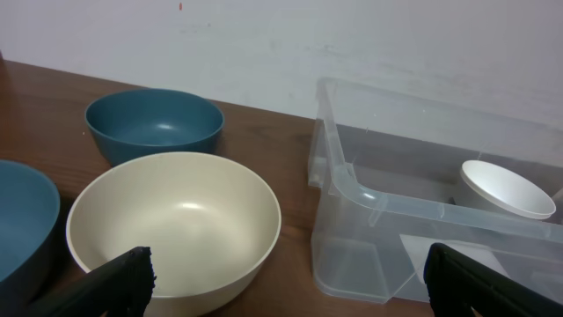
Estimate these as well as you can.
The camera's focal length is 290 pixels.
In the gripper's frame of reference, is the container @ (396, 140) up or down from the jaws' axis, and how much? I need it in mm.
100 millimeters down
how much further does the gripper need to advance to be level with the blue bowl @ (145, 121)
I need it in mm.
341 millimeters
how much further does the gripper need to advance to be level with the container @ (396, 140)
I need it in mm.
350 millimeters
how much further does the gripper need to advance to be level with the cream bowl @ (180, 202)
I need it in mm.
192 millimeters
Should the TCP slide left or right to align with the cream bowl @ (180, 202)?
left
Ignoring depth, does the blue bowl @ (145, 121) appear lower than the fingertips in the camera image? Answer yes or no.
no
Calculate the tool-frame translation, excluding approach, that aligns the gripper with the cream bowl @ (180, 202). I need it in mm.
114 millimeters to the left, then 111 millimeters down
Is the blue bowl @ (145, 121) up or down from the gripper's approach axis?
down
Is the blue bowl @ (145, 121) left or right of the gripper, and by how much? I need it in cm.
21 centimeters to the left
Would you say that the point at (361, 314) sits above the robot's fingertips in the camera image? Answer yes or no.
no
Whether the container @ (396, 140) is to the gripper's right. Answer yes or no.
yes
